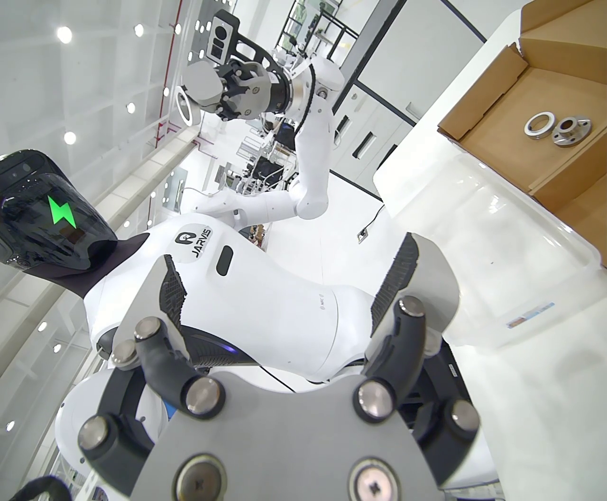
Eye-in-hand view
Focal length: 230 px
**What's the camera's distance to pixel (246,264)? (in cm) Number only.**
43.7

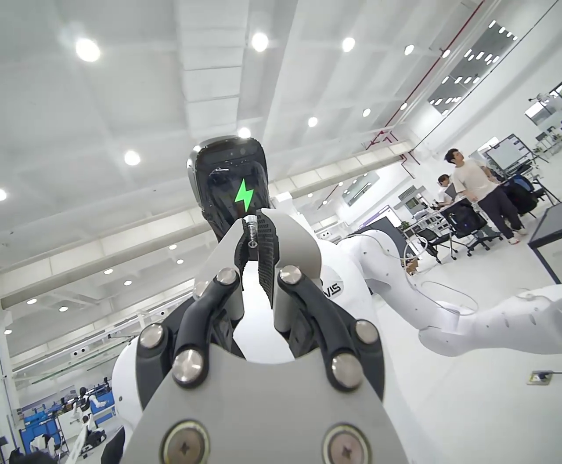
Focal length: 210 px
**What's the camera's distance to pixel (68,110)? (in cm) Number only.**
233.5

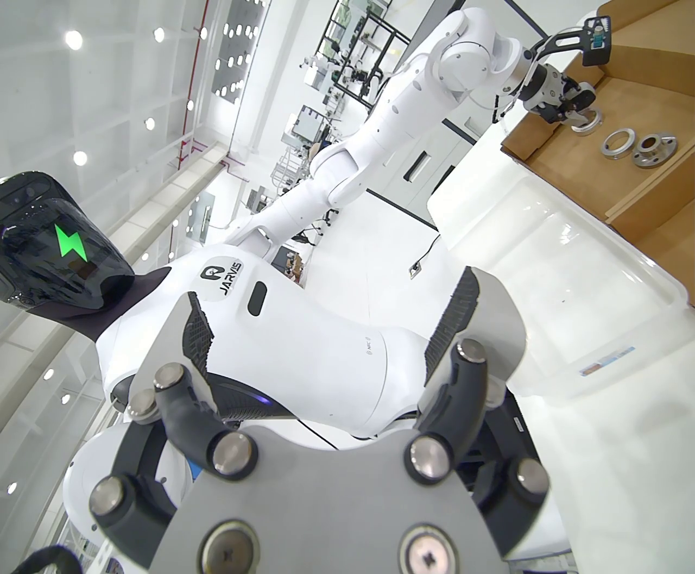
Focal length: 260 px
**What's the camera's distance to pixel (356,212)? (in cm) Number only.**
402.3

